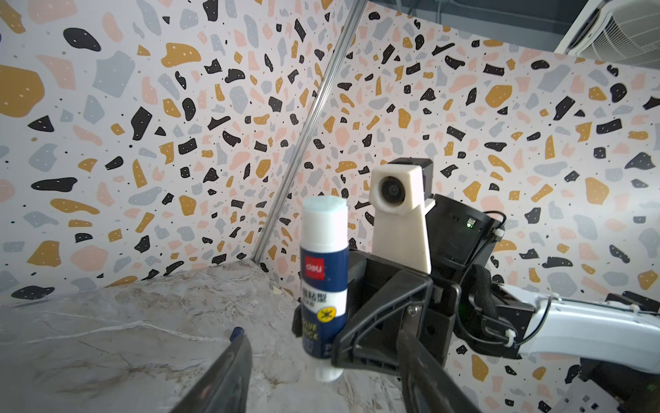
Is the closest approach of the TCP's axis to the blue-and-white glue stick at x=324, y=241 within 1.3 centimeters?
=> No.
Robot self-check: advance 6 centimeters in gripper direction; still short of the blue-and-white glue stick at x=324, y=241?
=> No.
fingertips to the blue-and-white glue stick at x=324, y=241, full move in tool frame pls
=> Right by 0.1 centimeters, up by 3.1 centimeters, forward by 2.9 centimeters.
